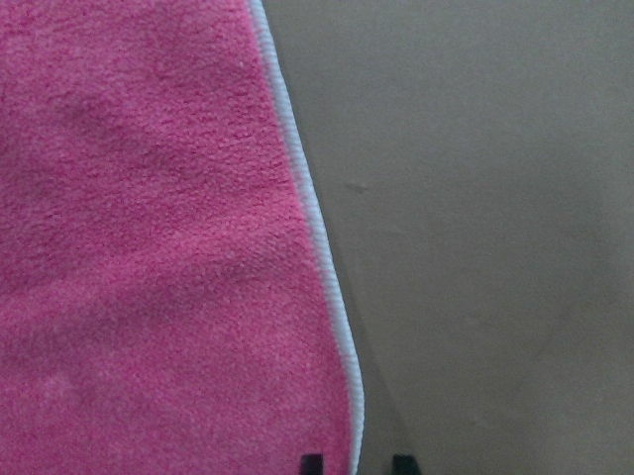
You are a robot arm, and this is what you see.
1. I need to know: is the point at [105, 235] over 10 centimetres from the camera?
Yes.
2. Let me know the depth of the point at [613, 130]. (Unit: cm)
15.9 centimetres.
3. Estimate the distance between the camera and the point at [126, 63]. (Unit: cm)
17.6 centimetres.
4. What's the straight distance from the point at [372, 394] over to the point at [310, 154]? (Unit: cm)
9.1 centimetres.
